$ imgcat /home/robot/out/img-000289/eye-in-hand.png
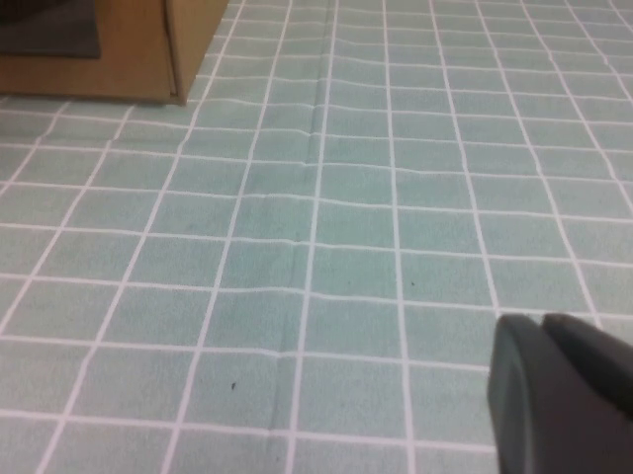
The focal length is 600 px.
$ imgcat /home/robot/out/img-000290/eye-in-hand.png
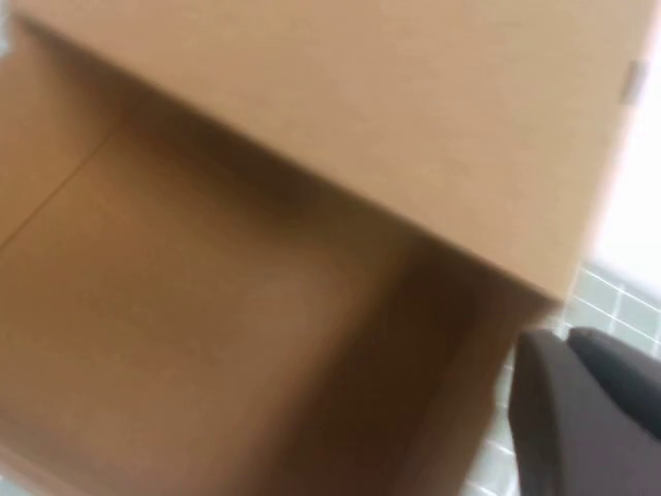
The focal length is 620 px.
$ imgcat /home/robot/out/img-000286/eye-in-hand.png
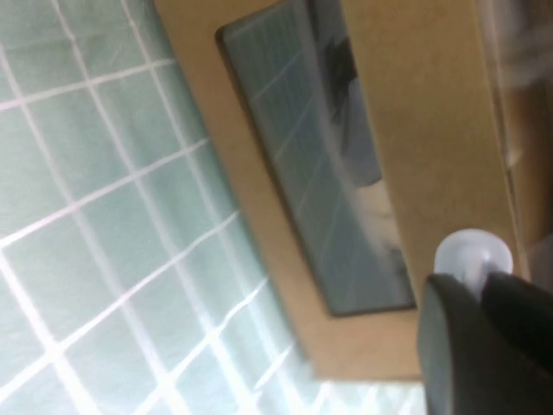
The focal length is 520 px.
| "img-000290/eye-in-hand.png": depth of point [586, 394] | 8.5 centimetres |
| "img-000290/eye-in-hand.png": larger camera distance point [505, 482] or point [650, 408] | point [505, 482] |
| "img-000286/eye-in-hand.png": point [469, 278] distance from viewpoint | 12.0 centimetres |
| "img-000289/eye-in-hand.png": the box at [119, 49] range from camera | 41.5 centimetres |
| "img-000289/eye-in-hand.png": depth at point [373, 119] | 43.9 centimetres |
